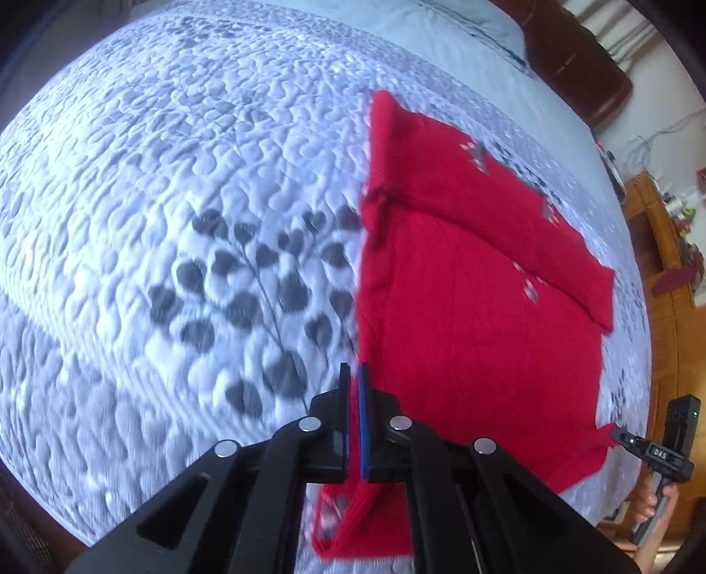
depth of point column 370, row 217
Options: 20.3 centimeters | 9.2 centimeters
20.3 centimeters

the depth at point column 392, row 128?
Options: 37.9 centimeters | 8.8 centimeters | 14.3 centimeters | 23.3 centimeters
23.3 centimeters

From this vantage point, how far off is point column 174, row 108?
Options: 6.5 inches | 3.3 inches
6.5 inches

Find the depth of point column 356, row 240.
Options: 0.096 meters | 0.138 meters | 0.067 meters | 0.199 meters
0.199 meters

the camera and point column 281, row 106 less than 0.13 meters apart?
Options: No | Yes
No

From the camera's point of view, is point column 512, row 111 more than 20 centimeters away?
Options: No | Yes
Yes

